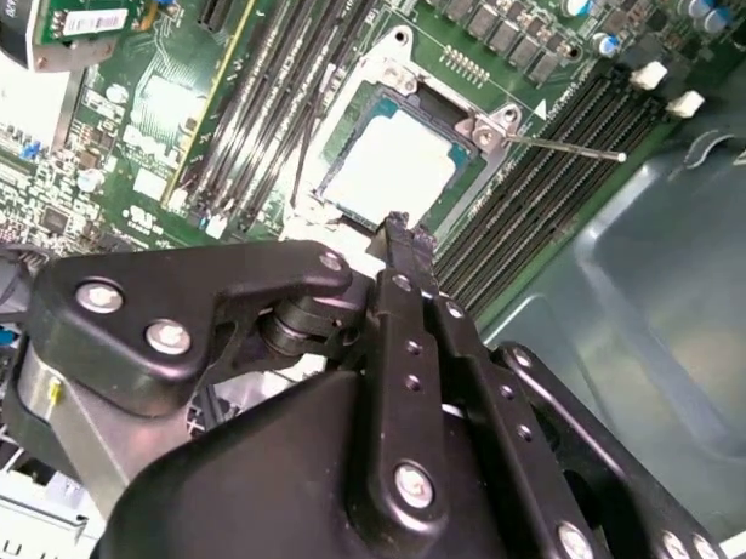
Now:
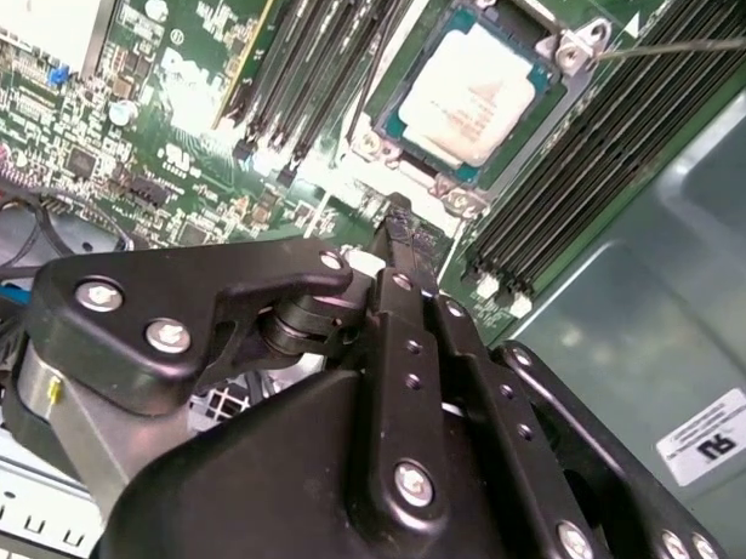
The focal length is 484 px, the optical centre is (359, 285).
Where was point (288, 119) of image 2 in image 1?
[237, 186]
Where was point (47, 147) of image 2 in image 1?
[24, 207]
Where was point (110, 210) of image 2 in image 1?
hidden
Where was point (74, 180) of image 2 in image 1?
[49, 235]
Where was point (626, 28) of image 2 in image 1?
[535, 111]
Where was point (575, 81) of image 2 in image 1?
[493, 156]
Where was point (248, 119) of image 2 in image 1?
[202, 186]
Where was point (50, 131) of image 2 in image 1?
[26, 194]
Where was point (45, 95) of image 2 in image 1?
[20, 163]
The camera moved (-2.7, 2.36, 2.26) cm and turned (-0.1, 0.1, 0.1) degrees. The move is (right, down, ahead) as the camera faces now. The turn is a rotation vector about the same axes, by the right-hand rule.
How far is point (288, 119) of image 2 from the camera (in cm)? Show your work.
Match in image 1: (237, 186)
Lens distortion: small
Without the rotation = (237, 186) rotated by (0.1, -0.1, -0.1) degrees = (236, 185)
Disparity in y = 185 - 119 = 66 px
Pixels from centre = 185 - 285 = -100 px
Depth = (focal length * move down - pixels from centre * move ahead) / disparity = (484 * 2.36 - (-100) * 2.26) / 66 = (1142.24 - (-226)) / 66 = 1368.24 / 66 = 20.7 cm
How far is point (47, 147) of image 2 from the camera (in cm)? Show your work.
Match in image 1: (24, 207)
Lens distortion: small
Without the rotation = (24, 207) rotated by (0.1, -0.1, -0.1) degrees = (23, 207)
Disparity in y = 207 - 147 = 60 px
Pixels from centre = 207 - 285 = -78 px
Depth = (focal length * move down - pixels from centre * move ahead) / disparity = (484 * 2.36 - (-78) * 2.26) / 60 = (1142.24 - (-176.28)) / 60 = 1318.52 / 60 = 22.0 cm
